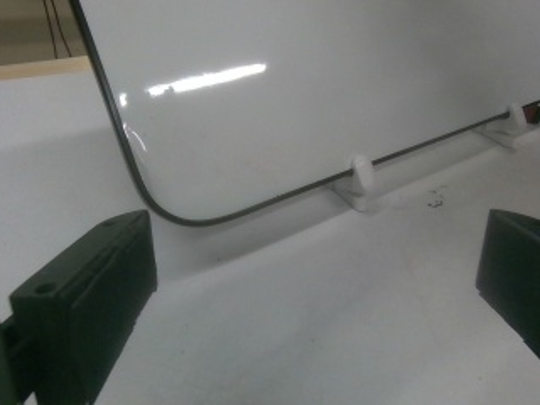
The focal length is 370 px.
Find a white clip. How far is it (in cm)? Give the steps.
Position in the image: (353, 188)
Edge pixels: (346, 200), (373, 167)
Span in pixels = √((373 − 346)² + (200 − 167)²) = 43 px
Physical span ≈ 2.8 cm
Depth = focal length × physical span / span in pixels = 370 × 2.8 / 43 = 24.1 cm
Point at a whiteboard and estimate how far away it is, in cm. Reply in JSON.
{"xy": [259, 88], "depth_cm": 19.5}
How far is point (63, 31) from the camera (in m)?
1.150
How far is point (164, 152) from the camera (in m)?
0.173
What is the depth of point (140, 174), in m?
0.168
